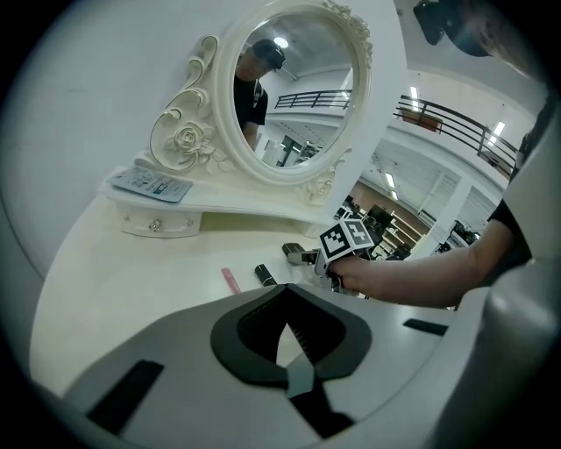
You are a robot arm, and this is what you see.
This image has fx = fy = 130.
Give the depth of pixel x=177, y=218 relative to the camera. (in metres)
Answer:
It's about 0.218 m away.
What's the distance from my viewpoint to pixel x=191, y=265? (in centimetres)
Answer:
21.4 cm from the camera.
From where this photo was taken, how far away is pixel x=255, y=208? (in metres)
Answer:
That's 0.328 m.
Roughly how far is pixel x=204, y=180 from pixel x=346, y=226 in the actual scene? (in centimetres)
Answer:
Roughly 35.2 cm in a straight line.
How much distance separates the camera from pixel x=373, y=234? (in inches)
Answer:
Around 98.8 in.
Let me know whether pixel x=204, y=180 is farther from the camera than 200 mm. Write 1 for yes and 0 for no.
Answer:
1
